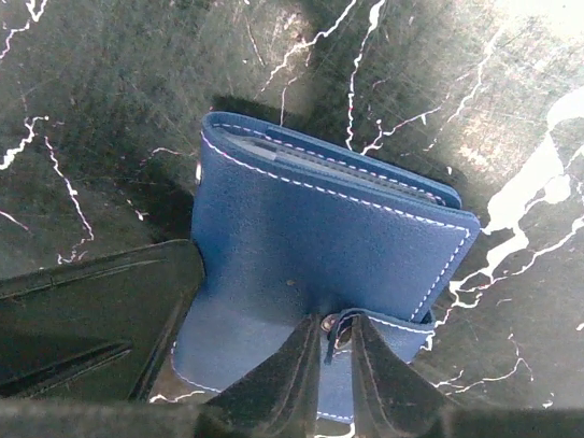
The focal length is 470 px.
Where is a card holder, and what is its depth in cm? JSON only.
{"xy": [333, 237], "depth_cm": 13.2}
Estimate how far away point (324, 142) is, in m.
0.126
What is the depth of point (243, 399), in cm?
7.8
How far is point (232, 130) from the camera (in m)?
0.123
